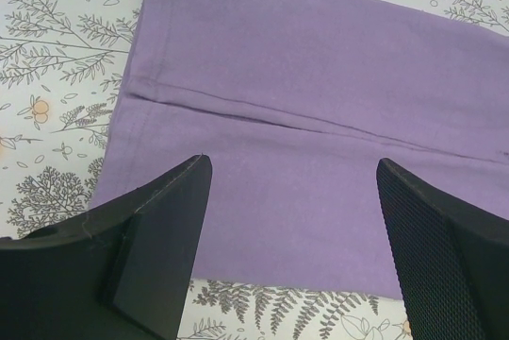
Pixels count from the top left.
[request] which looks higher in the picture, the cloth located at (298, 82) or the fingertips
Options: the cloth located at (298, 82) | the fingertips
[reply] the cloth located at (298, 82)
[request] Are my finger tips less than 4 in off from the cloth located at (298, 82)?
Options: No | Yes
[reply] No
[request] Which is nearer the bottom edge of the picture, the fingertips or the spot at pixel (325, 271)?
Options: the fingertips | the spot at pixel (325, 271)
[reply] the spot at pixel (325, 271)
